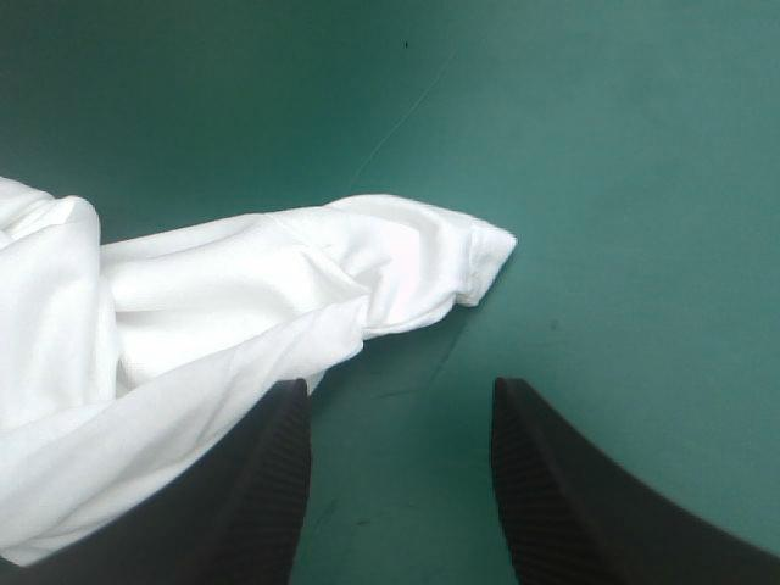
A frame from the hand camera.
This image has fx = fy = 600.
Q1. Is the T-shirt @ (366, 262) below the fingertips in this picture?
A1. No.

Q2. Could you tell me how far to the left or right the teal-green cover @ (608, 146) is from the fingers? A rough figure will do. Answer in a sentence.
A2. Taken left-right from the claw, the teal-green cover @ (608, 146) is located 4 inches to the right.

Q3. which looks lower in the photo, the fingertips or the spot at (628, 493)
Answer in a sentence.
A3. The spot at (628, 493) is lower in the photo.

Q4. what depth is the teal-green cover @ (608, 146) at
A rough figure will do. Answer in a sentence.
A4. The image puts the teal-green cover @ (608, 146) at a depth of 10 inches.

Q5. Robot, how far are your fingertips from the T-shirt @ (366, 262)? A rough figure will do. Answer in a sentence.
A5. The distance from the fingertips to the T-shirt @ (366, 262) is 4 inches.

